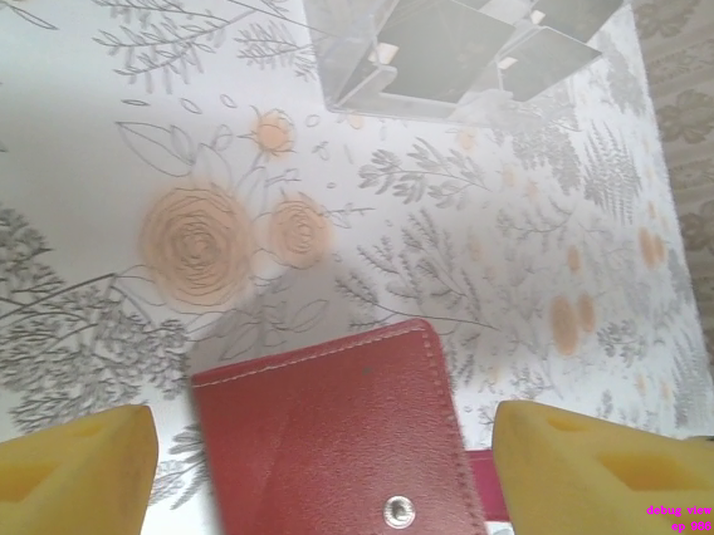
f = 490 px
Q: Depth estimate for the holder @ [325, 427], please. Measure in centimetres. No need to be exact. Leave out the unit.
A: 14
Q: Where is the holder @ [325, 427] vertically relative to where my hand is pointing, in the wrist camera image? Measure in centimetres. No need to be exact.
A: 4 down
